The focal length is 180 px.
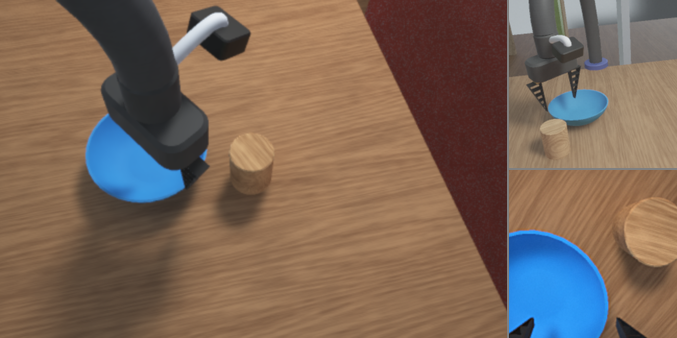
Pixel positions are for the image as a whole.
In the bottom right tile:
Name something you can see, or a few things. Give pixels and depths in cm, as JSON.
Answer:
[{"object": "bowl", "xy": [540, 293], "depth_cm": 20.5}, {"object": "cylinder", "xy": [652, 231], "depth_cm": 13.6}]

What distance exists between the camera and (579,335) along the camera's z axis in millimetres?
194

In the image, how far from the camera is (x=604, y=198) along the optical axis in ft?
0.639

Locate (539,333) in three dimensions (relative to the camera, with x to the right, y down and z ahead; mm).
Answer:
(-66, 97, 206)

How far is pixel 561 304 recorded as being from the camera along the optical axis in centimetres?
20.8

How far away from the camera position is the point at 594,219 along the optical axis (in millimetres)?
198

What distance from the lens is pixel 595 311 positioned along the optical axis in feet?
0.615

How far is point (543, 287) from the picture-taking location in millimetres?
204

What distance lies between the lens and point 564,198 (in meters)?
0.193

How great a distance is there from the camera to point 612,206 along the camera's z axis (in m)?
0.197
